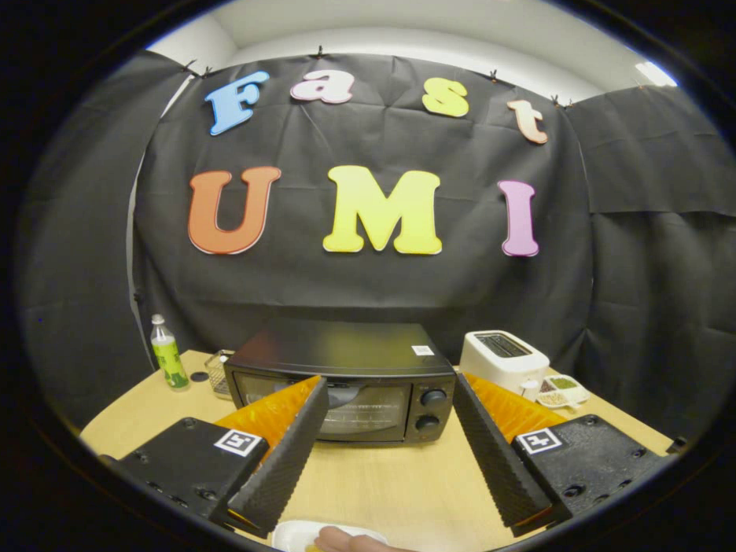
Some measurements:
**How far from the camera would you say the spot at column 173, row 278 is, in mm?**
Around 653 mm.

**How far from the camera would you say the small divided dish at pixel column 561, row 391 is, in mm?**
Around 416 mm.

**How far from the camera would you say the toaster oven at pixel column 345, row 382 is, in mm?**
Around 300 mm.

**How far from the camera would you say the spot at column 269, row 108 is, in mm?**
Around 696 mm.

